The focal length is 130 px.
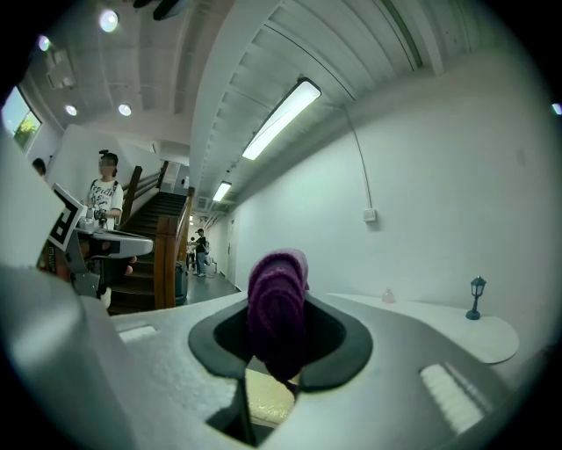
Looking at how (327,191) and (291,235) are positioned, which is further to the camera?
(291,235)

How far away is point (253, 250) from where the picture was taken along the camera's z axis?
2383 millimetres

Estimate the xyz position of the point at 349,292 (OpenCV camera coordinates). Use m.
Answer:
(0.530, 0.536, 0.893)

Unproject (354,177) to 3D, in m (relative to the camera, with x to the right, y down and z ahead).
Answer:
(0.615, -0.389, 0.991)

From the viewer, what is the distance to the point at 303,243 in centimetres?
138.3

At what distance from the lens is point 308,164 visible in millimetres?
1464

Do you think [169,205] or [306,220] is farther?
[169,205]

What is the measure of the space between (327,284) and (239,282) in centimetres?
239.7

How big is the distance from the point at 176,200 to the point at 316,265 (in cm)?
464.3

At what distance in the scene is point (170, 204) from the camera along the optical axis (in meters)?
3.47

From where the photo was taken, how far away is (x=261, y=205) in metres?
2.34

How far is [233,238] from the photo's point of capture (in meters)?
3.56

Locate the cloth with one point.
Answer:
[277, 308]

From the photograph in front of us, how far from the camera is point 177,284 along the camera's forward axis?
174.5 cm

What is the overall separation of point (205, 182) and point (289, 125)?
240.8 centimetres

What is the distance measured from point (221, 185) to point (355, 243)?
2452 mm

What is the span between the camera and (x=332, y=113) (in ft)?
3.97

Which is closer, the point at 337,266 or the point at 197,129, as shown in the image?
the point at 337,266
